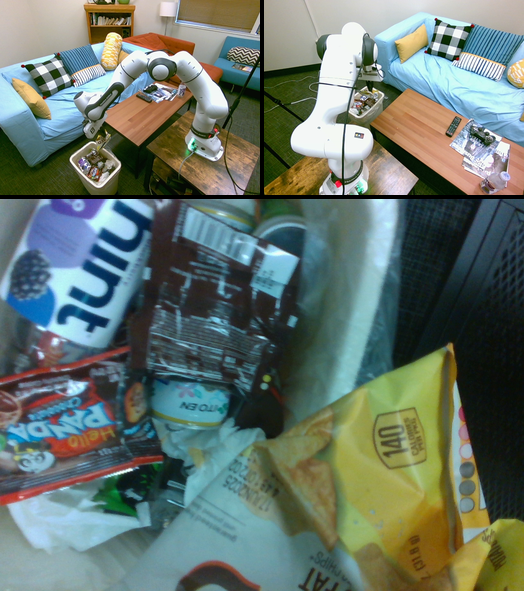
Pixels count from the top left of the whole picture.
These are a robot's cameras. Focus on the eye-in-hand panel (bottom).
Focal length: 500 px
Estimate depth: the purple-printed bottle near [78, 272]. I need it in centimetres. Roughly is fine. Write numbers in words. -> Twenty-nine centimetres
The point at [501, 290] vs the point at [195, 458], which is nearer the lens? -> The point at [195, 458]
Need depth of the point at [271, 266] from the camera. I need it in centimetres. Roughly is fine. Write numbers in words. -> Thirty centimetres
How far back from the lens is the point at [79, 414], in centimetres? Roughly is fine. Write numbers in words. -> Thirty-two centimetres
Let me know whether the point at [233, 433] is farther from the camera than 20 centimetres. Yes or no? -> Yes
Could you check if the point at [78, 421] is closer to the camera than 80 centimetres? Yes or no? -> Yes
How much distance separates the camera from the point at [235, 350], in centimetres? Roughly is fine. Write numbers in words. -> Thirty-two centimetres
